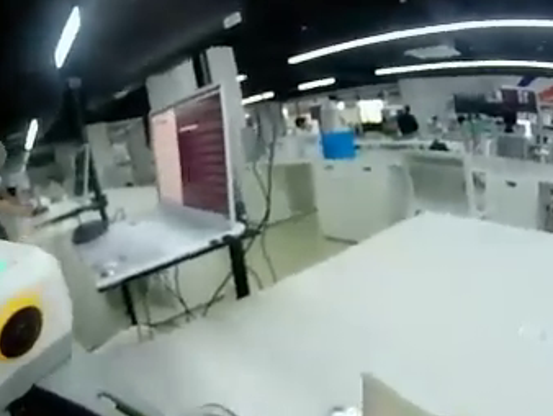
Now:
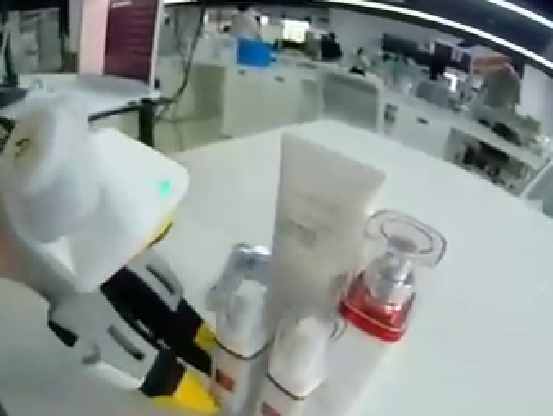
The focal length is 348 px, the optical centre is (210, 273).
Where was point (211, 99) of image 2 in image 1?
[303, 196]
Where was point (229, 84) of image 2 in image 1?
[319, 180]
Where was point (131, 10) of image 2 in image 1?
[200, 135]
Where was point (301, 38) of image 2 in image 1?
[379, 118]
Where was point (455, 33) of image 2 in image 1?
[514, 72]
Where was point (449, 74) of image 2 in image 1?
[521, 120]
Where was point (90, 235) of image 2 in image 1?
out of view
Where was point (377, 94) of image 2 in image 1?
[462, 165]
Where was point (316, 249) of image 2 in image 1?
out of view
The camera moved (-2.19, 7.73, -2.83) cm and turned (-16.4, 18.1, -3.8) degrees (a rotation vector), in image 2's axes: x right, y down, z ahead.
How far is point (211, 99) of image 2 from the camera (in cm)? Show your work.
Same point in image 1: (303, 196)
Lens distortion: too large to triangulate
Depth by eye ≈ 343.9 cm
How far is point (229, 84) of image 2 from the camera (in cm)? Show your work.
Same point in image 1: (319, 180)
Lens distortion: too large to triangulate
Depth by eye ≈ 270.1 cm
